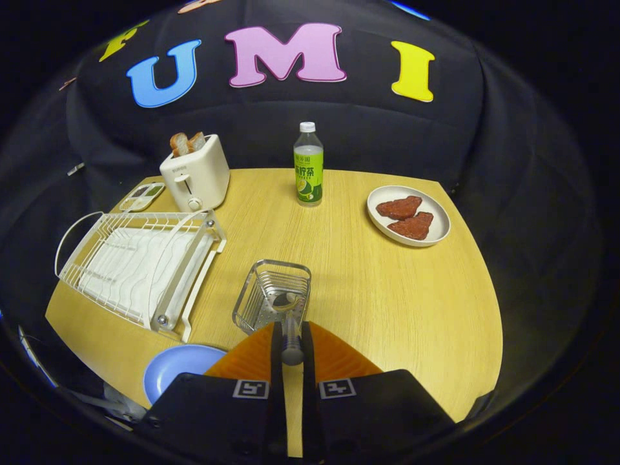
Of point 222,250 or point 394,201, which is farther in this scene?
point 394,201

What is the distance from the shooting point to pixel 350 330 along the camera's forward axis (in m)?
0.26

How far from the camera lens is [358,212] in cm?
45.5

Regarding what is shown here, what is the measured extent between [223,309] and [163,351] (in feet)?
0.41

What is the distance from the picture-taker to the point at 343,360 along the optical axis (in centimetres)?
8.7

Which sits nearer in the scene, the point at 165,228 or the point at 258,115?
the point at 165,228

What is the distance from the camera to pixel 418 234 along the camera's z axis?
15.01 inches

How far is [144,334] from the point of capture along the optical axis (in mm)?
227

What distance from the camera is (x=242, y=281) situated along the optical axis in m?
0.32

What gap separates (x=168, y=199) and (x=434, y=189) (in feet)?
2.60

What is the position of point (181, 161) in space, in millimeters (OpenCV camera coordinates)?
(-264, -175, 363)

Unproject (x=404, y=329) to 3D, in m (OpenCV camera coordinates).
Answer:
(0.139, 0.156, 0.253)

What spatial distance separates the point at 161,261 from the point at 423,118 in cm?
87.4

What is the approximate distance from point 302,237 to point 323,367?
0.33m

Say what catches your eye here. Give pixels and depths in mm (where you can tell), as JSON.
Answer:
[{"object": "bottle", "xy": [308, 168], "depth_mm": 400}, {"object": "rack", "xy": [140, 271], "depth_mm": 319}, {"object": "white dish", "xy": [437, 223], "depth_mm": 416}, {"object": "spoon", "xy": [290, 326]}, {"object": "cream toaster", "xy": [195, 174], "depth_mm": 384}, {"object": "bench", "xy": [392, 304], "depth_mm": 286}]

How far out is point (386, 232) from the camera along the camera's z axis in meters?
0.38

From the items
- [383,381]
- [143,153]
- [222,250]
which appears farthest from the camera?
[143,153]

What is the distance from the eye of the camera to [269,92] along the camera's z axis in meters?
0.48
